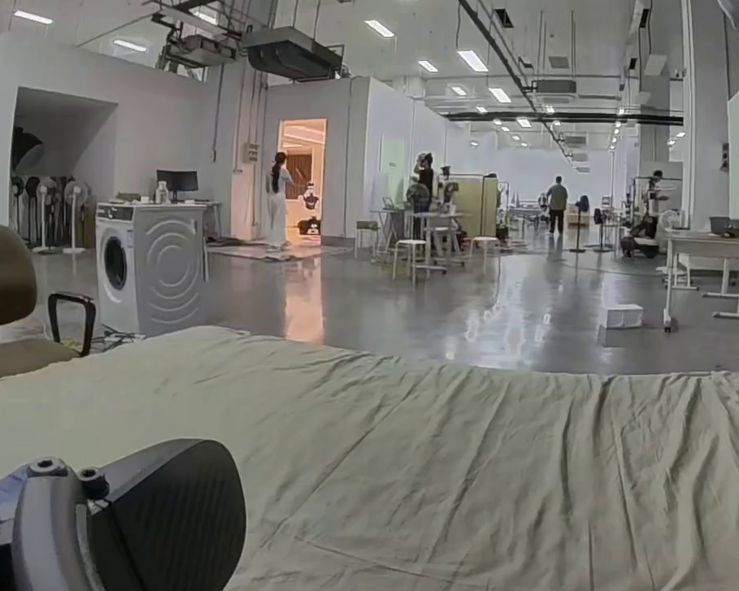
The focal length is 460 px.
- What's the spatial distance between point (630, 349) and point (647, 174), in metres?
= 5.27
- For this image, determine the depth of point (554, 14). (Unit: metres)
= 6.83
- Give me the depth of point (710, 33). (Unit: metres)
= 4.22
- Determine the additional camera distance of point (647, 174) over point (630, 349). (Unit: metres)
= 3.75
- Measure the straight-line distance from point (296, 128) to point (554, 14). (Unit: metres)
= 5.25
